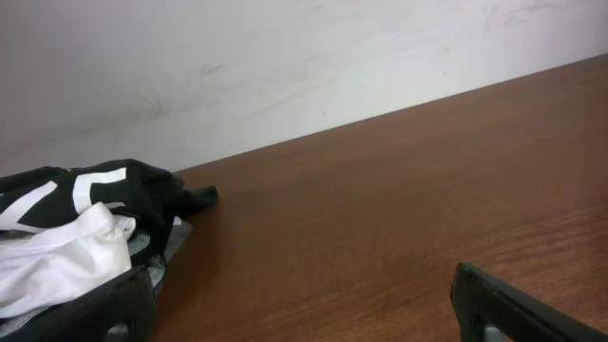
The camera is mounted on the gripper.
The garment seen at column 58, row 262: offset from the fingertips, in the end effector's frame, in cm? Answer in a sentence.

Move the gripper 19.5 cm to the left, 9.9 cm down and 11.3 cm forward.

